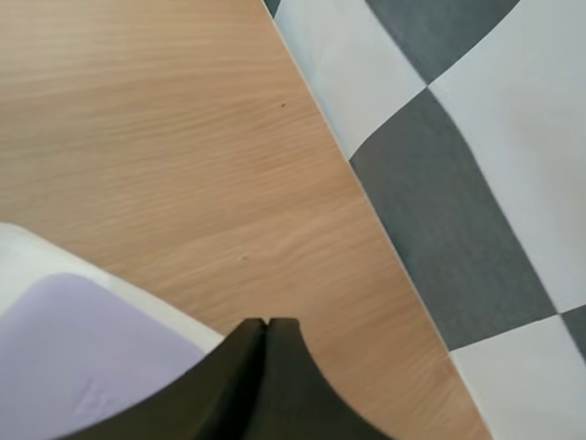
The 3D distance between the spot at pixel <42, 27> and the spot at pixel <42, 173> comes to 0.105 m.
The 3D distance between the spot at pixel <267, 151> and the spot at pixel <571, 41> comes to 0.195 m.
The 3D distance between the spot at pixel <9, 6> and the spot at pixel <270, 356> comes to 0.310 m.
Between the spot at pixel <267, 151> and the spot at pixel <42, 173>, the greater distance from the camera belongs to the spot at pixel <267, 151>.
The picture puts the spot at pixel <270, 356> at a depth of 0.096 m.
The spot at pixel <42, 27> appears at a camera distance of 0.303 m.
